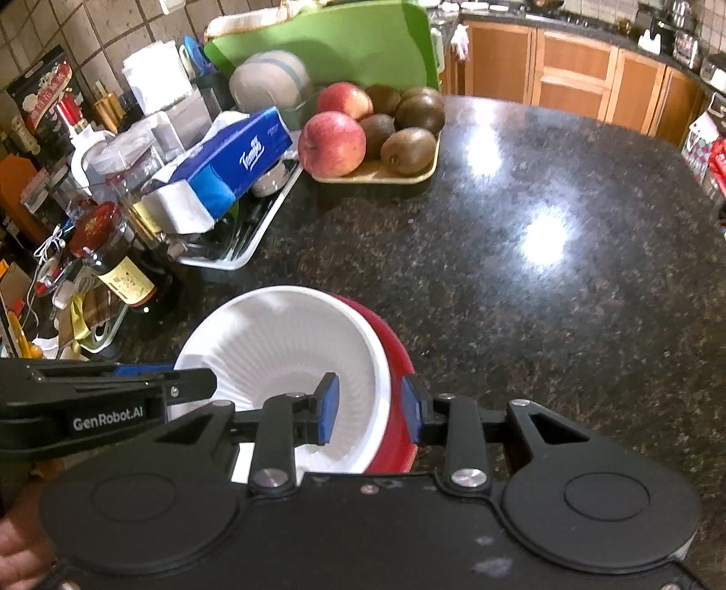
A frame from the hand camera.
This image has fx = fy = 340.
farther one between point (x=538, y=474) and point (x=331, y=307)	Point (x=331, y=307)
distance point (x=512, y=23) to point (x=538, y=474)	255.6 cm
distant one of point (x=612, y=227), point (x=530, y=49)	Point (x=530, y=49)
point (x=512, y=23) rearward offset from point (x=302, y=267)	120.7 cm
